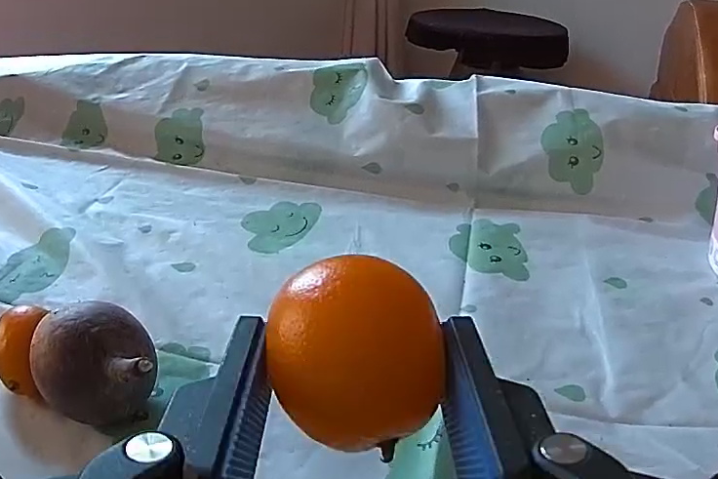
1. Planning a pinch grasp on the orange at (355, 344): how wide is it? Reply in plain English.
About 3.3 centimeters.
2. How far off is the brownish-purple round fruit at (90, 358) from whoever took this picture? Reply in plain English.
Estimated at 18.7 centimeters.
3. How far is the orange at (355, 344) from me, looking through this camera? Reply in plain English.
Roughly 10.1 centimeters from the viewpoint.
